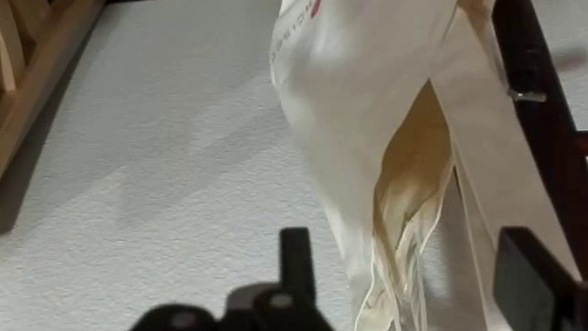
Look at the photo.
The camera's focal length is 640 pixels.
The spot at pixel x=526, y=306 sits 5.7 in from the camera.
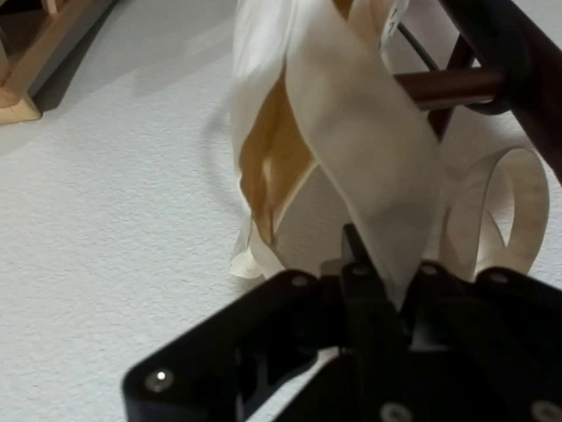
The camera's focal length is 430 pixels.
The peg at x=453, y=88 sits 8.4 in from the camera.
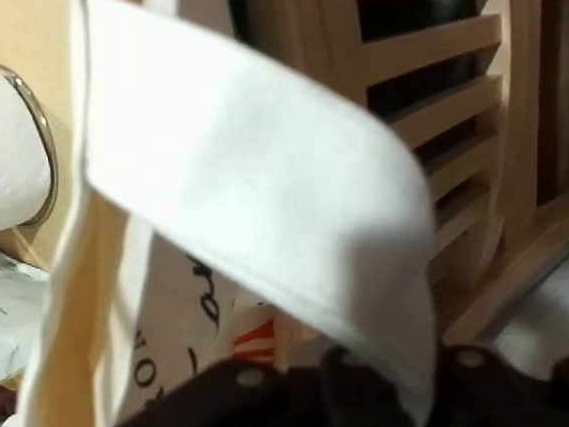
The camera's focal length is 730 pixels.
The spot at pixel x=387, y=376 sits 4.8 in from the camera.
